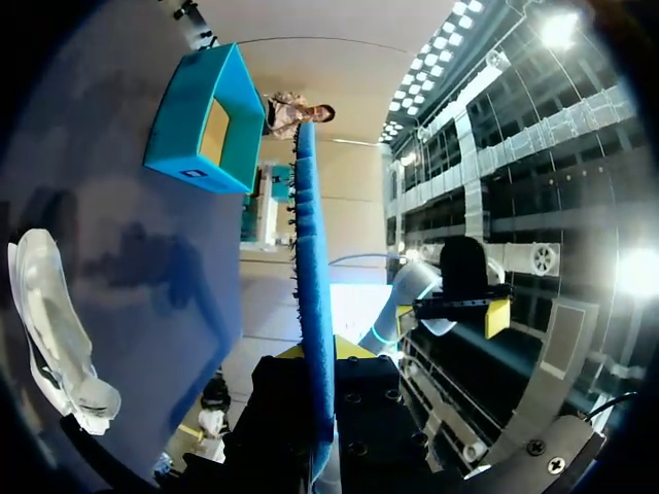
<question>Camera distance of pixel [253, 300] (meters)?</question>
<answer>2.17 meters</answer>
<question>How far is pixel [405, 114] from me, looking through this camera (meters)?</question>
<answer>4.77 meters</answer>
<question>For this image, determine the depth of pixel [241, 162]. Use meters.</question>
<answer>0.64 meters</answer>
